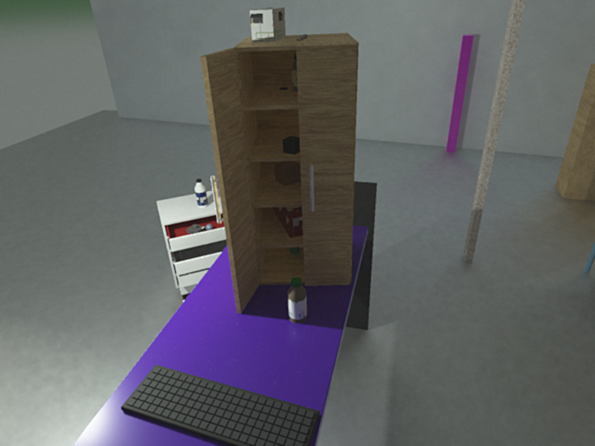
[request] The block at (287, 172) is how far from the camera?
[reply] 128.1 cm
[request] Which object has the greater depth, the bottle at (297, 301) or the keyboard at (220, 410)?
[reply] The bottle
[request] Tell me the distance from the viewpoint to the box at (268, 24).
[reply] 105.6 cm
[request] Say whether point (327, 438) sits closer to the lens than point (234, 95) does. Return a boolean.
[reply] False
